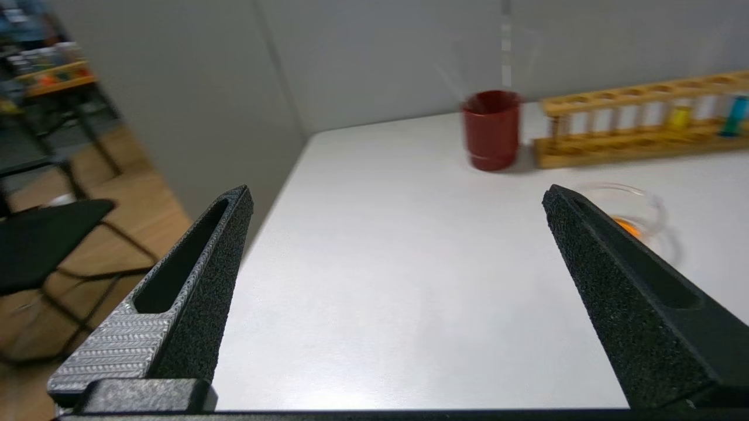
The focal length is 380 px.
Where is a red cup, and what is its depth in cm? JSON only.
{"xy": [484, 120], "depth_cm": 48.2}
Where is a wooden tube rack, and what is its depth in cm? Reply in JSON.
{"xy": [643, 141], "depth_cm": 47.7}
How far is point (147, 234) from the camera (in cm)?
210.4
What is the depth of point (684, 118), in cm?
45.3
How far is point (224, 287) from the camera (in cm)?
9.9
